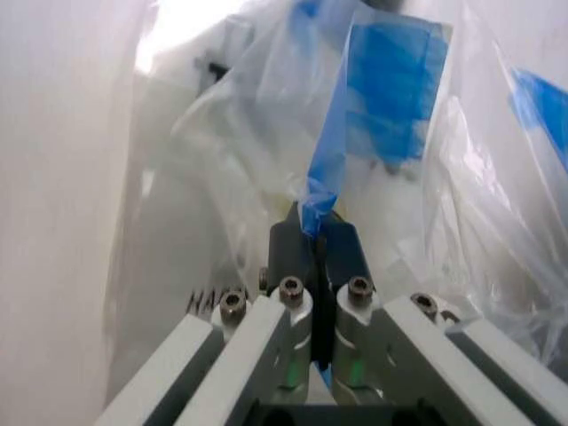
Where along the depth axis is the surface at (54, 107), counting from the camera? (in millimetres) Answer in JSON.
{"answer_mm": 238}
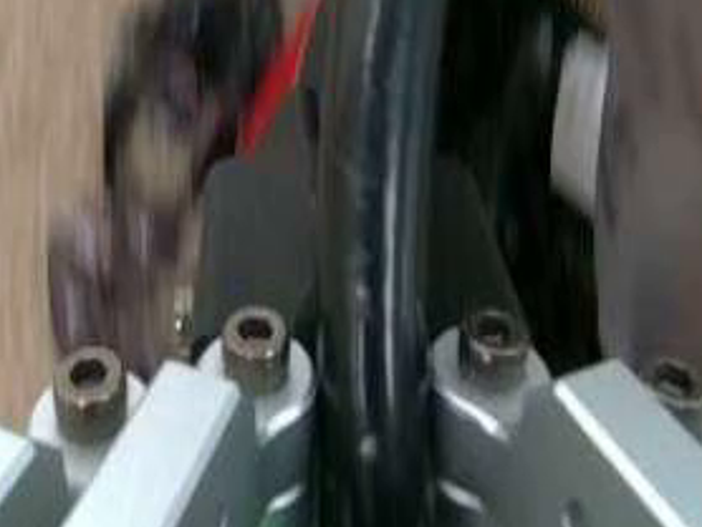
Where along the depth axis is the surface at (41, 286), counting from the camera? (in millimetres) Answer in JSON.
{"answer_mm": 284}
